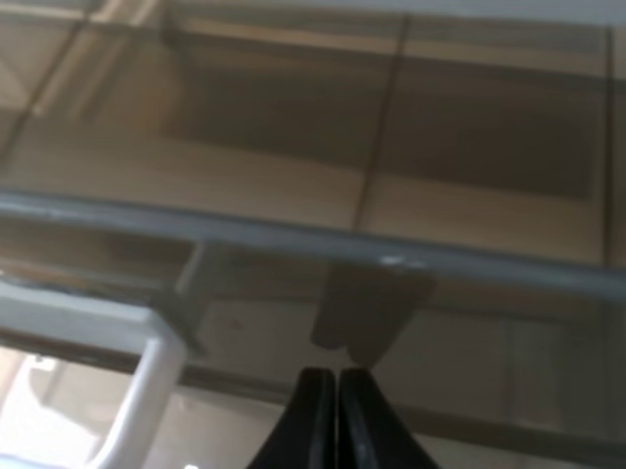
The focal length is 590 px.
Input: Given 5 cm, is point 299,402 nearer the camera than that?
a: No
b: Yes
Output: a: No
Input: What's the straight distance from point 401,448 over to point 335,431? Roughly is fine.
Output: 2 cm
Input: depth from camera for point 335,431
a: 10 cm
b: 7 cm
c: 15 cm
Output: a: 10 cm
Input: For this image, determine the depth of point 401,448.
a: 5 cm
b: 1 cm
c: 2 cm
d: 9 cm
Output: d: 9 cm
